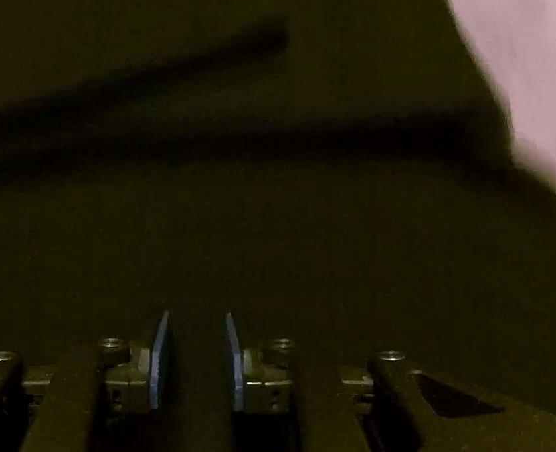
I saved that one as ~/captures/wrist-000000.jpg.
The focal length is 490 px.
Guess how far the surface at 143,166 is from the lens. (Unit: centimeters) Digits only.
20.0
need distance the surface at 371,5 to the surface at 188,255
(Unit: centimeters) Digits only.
16.9
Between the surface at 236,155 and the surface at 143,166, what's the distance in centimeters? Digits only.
3.9
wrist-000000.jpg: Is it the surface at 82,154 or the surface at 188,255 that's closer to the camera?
surface at 188,255
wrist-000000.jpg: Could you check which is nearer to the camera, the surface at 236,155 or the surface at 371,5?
surface at 236,155
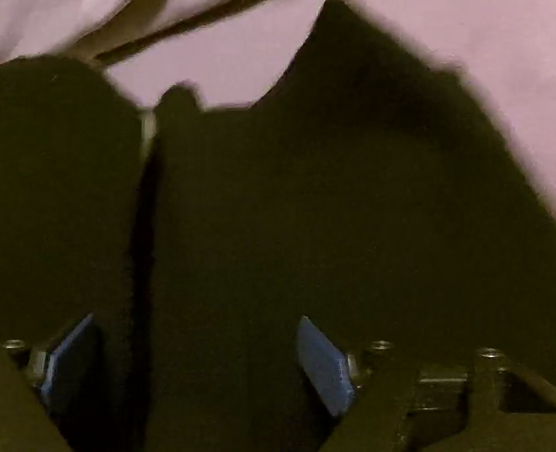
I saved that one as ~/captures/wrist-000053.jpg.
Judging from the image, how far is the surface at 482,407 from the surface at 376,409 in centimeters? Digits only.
1.8
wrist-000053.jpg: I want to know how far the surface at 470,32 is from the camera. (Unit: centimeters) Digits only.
31.6
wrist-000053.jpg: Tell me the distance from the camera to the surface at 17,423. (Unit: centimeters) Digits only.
6.2
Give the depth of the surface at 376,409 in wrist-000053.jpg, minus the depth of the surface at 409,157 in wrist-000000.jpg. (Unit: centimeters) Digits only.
-12.4
